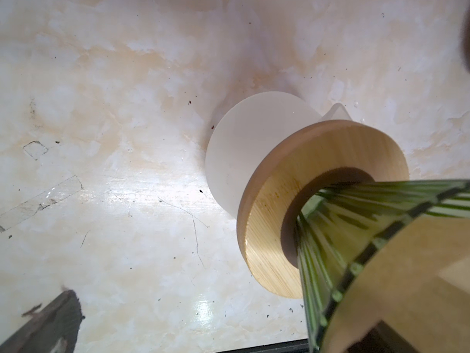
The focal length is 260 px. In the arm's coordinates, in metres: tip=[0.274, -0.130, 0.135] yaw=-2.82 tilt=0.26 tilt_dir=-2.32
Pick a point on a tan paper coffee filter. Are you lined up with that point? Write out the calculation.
Tan paper coffee filter: pixel (429, 260)
Where the gripper would land: (162, 171)
Offset right in the image ≈ 0.054 m
Offset up in the image ≈ 0.035 m (as if seen from straight overhead; perspective puts the point's pixel below the landing spot)
Image right, in the arm's axes = (cos(yaw), sin(yaw)) = (cos(-2.82), sin(-2.82)) = (-0.949, -0.316)
Image up, in the arm's axes = (-sin(yaw), cos(yaw)) = (0.316, -0.949)
Move = offset right * image right + offset up * image up = 0.054 * (-0.949, -0.316) + 0.035 * (0.316, -0.949) = (-0.040, -0.050) m
Goal = tip + move = (0.274, -0.130) + (-0.040, -0.050) = (0.234, -0.180) m
Distance to move = sqrt((-0.040)^2 + (-0.050)^2) = 0.064 m
Lined up (within 0.02 m)? 0.064 >= 0.02, so no
